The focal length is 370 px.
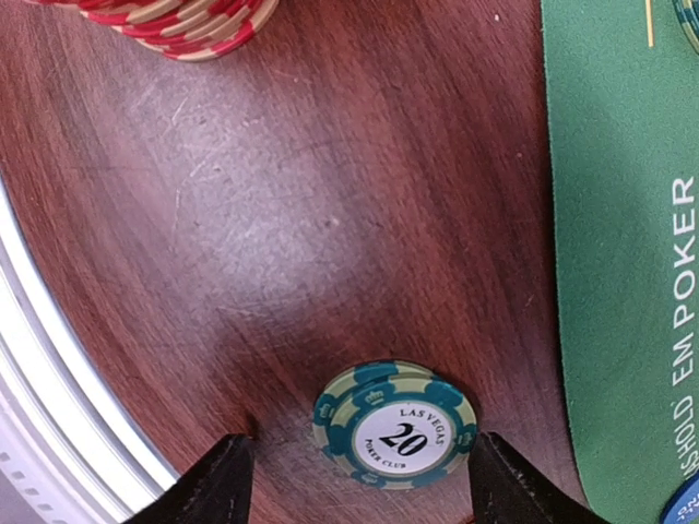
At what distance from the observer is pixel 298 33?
0.242 ft

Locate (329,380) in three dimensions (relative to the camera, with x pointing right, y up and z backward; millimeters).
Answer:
(-7, -31, -93)

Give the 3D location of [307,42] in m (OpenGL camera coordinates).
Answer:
(-0.011, 0.050, -0.074)

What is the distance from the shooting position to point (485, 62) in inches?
2.92

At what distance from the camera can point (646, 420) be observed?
0.307 ft

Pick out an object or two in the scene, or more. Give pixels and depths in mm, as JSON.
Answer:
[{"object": "green chip", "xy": [395, 427], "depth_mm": 91}]

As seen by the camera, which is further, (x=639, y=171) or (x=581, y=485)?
(x=581, y=485)

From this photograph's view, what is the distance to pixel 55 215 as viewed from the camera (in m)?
0.084

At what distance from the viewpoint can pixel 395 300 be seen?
8.7 centimetres

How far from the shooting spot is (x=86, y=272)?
0.289ft

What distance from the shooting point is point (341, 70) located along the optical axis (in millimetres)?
76

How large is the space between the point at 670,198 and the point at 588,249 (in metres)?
0.033

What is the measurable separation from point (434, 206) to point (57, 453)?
6.72 inches

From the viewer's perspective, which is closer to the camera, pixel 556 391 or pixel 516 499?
pixel 516 499

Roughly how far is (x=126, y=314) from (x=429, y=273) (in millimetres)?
83

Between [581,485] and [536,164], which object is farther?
[581,485]

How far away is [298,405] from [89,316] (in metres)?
0.069

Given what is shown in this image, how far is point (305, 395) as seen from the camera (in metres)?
0.094
